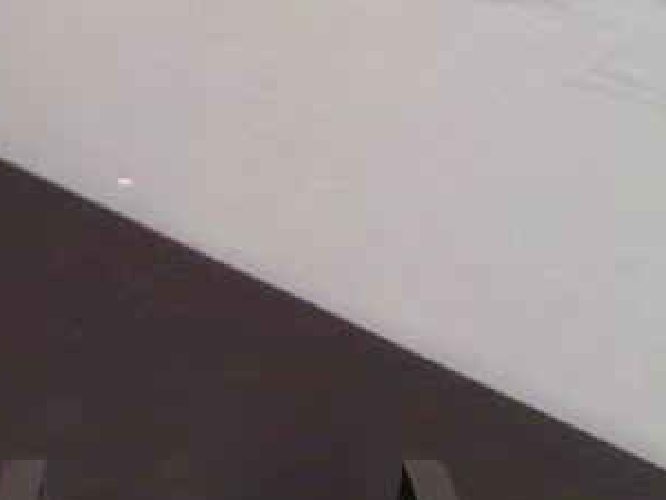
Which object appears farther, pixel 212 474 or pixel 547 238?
pixel 547 238

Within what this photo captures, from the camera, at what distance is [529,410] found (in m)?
0.420

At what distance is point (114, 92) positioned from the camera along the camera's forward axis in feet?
1.421

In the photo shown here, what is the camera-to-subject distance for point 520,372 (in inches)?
16.81

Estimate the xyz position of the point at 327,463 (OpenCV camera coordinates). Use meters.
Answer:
(-0.003, 0.083, 0.348)

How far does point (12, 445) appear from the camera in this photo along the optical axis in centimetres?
30.2

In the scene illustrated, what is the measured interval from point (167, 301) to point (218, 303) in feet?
0.082

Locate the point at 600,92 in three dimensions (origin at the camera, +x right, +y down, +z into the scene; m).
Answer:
(0.104, -0.063, 0.366)

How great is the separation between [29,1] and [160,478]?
25.7cm

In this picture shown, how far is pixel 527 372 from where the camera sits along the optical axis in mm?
426

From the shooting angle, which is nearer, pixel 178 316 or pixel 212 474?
pixel 212 474

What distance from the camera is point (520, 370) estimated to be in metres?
0.426

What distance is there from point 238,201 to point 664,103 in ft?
0.634

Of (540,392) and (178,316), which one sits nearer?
(178,316)

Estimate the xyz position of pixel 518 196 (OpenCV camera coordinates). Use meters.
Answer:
(0.078, -0.023, 0.393)

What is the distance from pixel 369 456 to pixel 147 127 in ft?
0.643

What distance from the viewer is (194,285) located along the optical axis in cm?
41.9

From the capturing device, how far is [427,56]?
0.380 m

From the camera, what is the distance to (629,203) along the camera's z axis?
0.380m

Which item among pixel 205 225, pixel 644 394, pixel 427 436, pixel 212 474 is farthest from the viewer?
pixel 205 225

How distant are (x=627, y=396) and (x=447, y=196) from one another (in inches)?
4.71

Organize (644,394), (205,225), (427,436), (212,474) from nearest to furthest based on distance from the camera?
(212,474) < (427,436) < (644,394) < (205,225)

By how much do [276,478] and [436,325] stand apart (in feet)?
0.430
